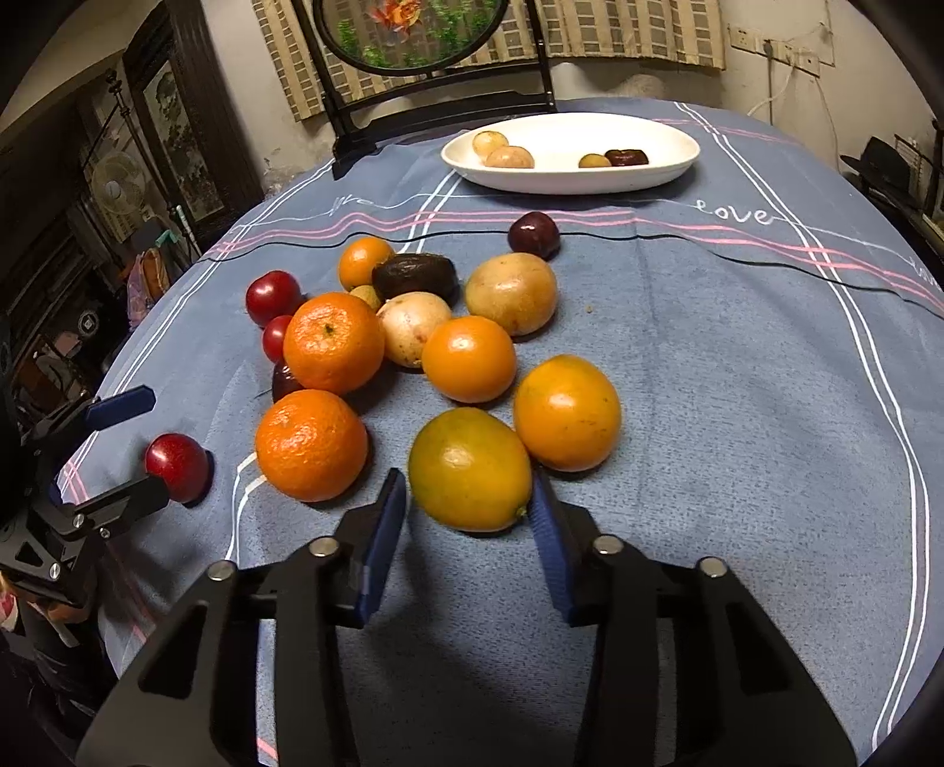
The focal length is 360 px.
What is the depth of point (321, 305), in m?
0.141
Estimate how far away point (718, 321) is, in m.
0.144
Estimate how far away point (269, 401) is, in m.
0.179
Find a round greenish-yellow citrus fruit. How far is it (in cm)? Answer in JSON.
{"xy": [469, 469], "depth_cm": 10.0}
